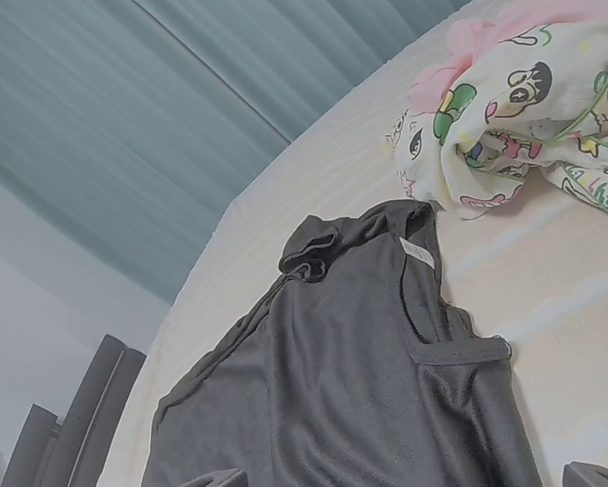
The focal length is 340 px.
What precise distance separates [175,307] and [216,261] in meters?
0.264

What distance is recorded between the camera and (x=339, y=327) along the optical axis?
0.991 feet

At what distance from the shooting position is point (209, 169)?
6.410ft

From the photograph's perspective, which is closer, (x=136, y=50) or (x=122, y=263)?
(x=136, y=50)

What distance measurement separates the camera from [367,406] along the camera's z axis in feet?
0.707

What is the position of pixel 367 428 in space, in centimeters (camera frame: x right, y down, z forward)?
(3.7, 12.0, 20.1)

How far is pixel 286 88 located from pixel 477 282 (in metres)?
1.617

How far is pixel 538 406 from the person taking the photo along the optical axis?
127 millimetres

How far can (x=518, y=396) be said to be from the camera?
0.460 feet

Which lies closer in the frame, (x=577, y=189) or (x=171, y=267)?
(x=577, y=189)

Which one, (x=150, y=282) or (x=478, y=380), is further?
(x=150, y=282)

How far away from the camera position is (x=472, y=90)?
0.200 metres

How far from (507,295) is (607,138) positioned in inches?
4.65

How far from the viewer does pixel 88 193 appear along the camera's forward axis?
2167mm

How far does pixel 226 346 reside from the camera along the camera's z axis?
469 millimetres

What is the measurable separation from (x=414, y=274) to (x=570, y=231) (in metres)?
0.123

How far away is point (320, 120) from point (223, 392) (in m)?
1.096

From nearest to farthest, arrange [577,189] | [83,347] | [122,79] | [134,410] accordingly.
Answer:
[577,189] → [134,410] → [122,79] → [83,347]

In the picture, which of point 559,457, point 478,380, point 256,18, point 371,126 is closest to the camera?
point 559,457

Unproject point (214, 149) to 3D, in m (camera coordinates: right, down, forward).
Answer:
(-0.485, -0.500, 1.873)

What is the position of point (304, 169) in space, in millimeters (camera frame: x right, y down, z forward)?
(-2, -185, 876)

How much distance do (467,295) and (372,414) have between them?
0.105m

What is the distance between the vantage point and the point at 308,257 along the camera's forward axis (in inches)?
15.72
